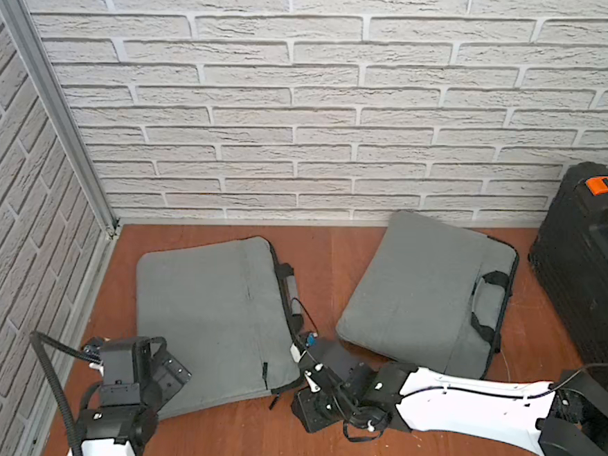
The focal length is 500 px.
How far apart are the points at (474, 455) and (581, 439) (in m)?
0.445
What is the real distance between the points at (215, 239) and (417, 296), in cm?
50.5
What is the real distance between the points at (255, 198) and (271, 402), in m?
0.514
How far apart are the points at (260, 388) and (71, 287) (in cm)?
51.0
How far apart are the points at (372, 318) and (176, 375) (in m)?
0.415
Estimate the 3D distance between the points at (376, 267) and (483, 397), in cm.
58.5
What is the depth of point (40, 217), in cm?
97.4
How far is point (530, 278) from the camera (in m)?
1.133
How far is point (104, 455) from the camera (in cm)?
53.9
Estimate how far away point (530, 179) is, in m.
1.177
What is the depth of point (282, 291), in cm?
107.0
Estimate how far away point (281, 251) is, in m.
1.174
